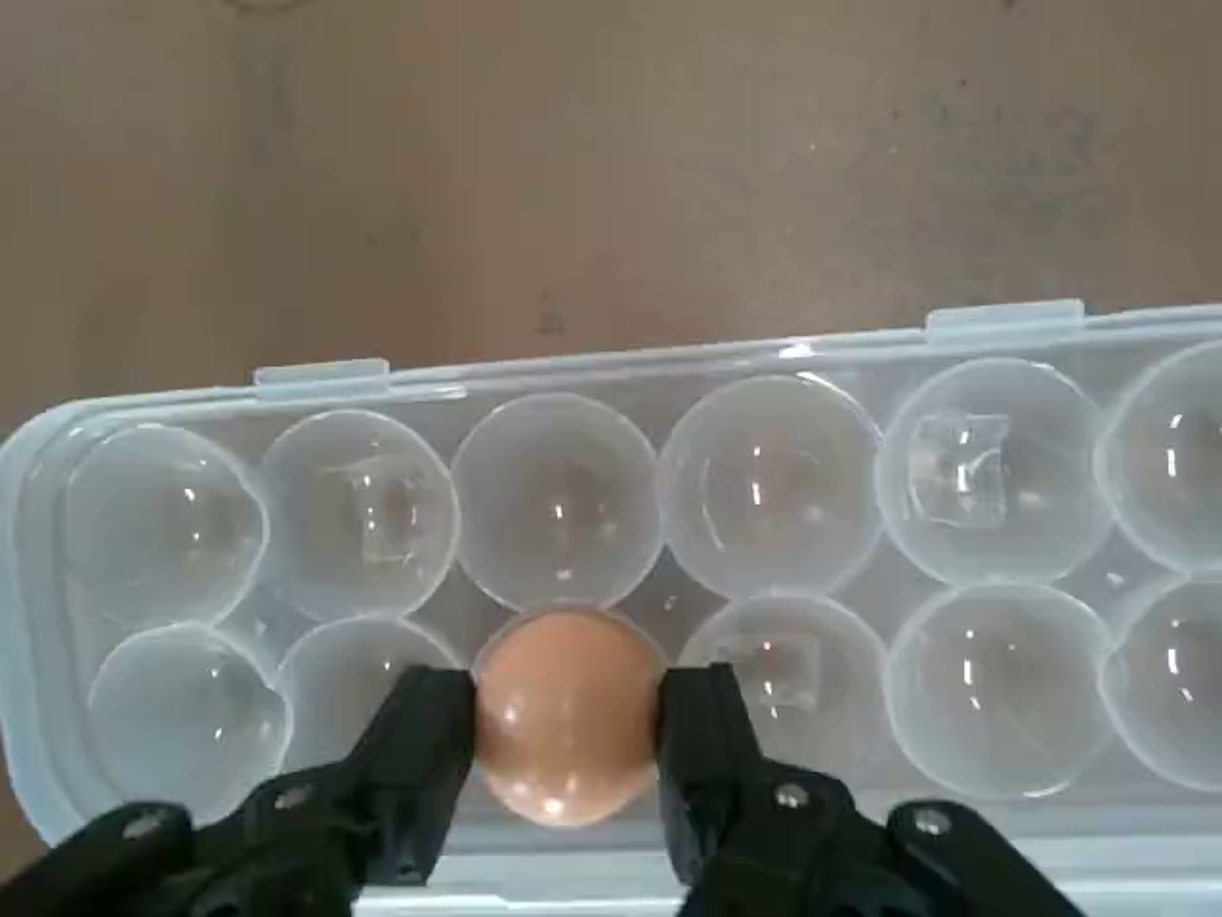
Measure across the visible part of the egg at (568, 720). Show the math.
Real size ≈ 3.7 cm
Opposite edges: (566, 826), (572, 610)
Apparent size = √((572 - 566)² + (826 - 610)²) = 216 px
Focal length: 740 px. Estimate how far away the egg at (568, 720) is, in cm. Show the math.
Distance from the camera = focal length × real size / apparent size = 740 × 3.7 / 216 = 12.7 cm
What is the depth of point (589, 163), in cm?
18.6
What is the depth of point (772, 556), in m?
0.170
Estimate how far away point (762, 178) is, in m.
0.183
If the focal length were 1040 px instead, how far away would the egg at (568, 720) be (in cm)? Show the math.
Distance from the camera = focal length × real size / apparent size = 1040 × 3.7 / 216 = 17.8 cm
